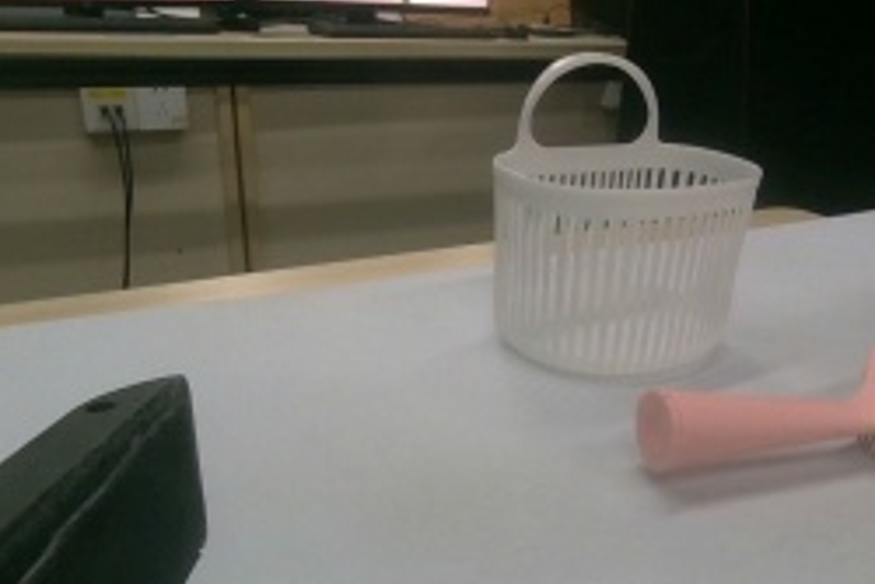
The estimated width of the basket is 0.120 meters.
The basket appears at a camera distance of 0.324 meters.
